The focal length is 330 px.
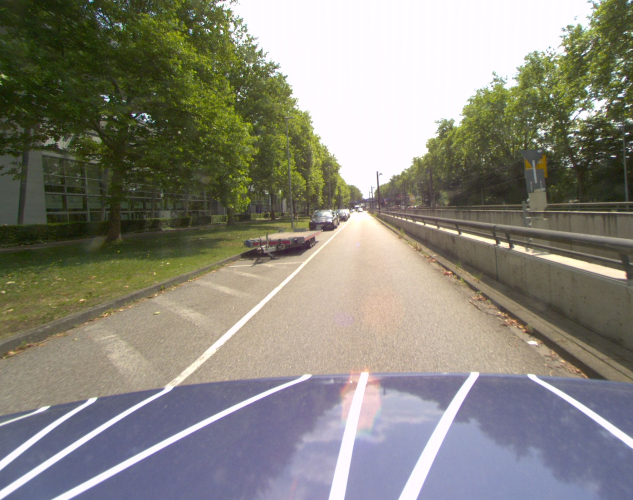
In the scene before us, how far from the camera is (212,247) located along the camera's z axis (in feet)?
50.4

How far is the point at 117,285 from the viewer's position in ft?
27.9

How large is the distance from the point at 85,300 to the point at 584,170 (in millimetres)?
37365

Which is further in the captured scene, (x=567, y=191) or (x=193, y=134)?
(x=567, y=191)

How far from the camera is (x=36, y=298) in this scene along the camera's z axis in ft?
25.0

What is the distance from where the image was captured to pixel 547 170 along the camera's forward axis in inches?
1283

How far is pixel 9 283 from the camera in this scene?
358 inches

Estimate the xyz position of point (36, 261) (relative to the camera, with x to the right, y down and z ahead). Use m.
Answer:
(-9.74, 0.27, 13.46)

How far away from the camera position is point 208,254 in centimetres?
1330

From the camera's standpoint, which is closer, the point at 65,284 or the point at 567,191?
the point at 65,284

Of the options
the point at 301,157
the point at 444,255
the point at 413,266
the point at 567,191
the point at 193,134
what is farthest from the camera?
the point at 301,157

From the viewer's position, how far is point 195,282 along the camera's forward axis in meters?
8.73

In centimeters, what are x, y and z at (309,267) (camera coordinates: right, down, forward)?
(-10, 47, 968)

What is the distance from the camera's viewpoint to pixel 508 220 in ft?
68.7

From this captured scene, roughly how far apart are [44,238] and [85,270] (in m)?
15.5

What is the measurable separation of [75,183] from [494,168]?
57.5m

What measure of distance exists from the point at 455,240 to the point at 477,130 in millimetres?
31113

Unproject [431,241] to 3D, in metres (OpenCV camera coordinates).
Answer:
(4.08, -0.29, 10.94)

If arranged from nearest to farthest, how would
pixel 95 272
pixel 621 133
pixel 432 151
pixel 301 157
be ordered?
pixel 95 272
pixel 621 133
pixel 301 157
pixel 432 151

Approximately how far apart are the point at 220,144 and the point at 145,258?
16.5 feet

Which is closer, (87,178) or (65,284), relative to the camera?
(65,284)

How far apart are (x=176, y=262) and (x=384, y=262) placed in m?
6.83

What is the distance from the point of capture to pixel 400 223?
2032 centimetres
